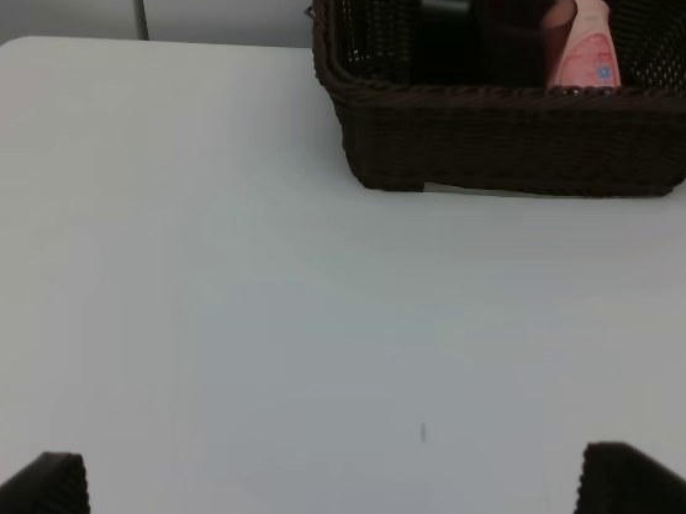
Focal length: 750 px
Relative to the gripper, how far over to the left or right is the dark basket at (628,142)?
20.3 cm right.
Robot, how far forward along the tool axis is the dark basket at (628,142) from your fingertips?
38.2 cm.
